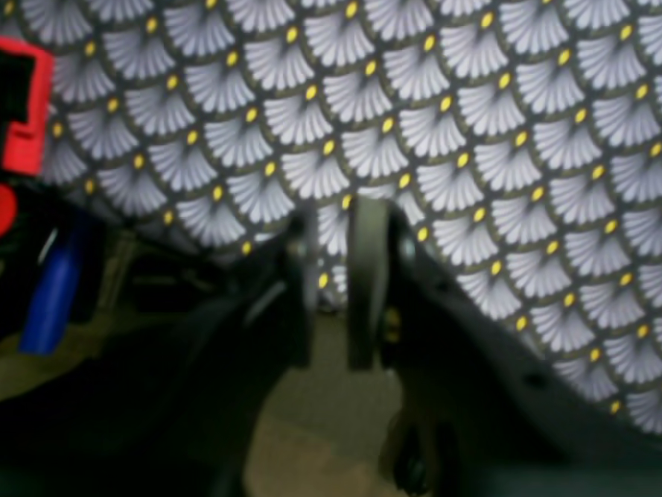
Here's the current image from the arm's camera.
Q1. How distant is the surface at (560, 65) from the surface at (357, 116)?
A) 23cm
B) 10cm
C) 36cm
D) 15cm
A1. B)

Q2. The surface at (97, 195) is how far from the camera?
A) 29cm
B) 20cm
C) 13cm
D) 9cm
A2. B)

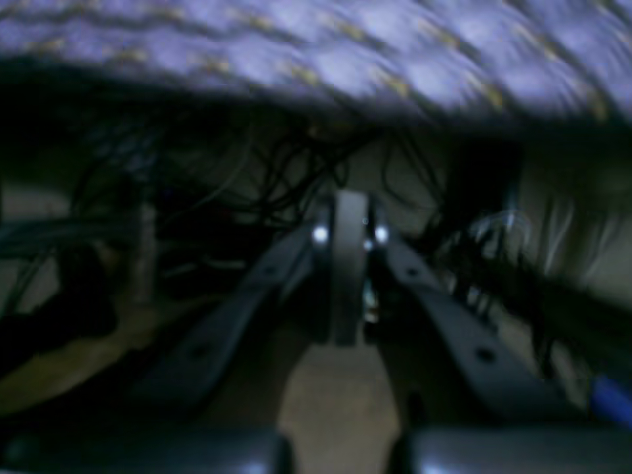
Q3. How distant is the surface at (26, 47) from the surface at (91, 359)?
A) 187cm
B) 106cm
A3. B)

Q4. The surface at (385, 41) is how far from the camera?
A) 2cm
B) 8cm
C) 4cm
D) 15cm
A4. D)

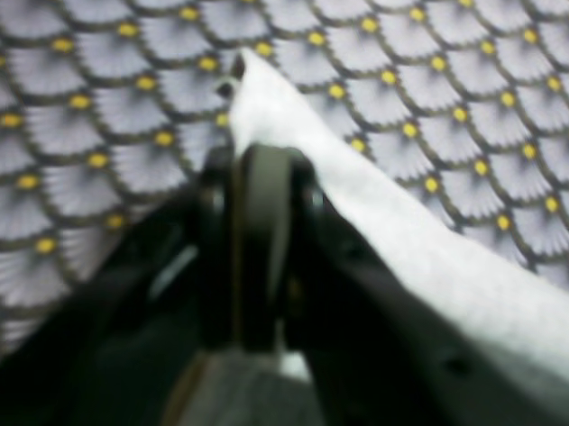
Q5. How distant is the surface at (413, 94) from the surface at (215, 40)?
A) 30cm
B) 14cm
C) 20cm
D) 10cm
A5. D)

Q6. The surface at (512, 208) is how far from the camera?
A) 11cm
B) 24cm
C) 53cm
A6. B)

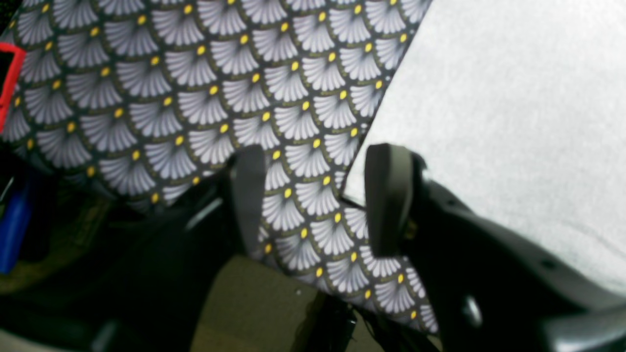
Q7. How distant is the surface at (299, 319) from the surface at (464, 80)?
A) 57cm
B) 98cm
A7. B)

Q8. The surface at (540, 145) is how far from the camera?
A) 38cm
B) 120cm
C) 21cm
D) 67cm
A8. C)

